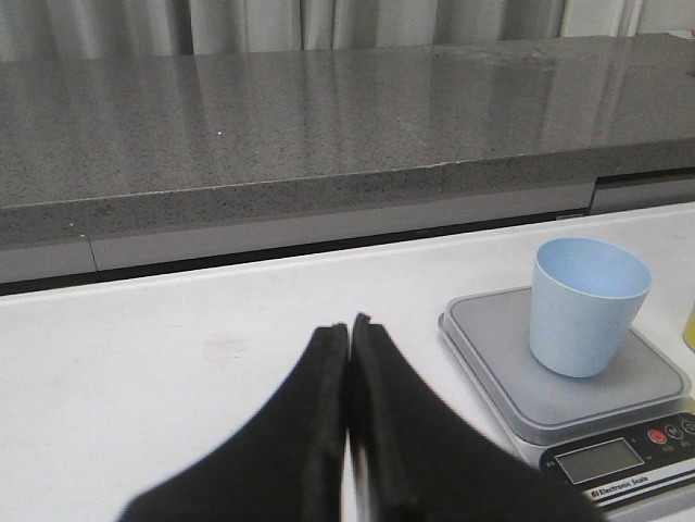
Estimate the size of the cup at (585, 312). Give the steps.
Actual span ≈ 10.0 cm
Opposite edges: (575, 377), (598, 241)
Span in pixels = sqrt((598 - 575)^2 + (377 - 241)^2) = 138 px
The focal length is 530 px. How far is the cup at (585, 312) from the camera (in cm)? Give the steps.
Distance from the camera = focal length * actual span / span in pixels = 530 * 10.0 / 138 = 38.4 cm
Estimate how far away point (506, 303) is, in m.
0.463
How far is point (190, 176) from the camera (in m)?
0.552
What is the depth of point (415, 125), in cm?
69.4
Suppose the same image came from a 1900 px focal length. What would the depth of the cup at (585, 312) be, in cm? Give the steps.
Distance from the camera = focal length * actual span / span in pixels = 1900 * 10.0 / 138 = 137.7 cm
